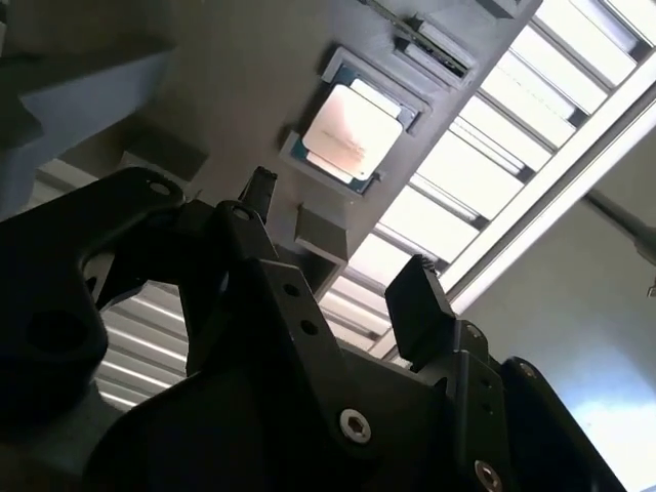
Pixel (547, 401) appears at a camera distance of 99 millimeters.
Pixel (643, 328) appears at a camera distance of 1329 millimeters.
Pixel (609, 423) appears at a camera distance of 1692 millimeters.
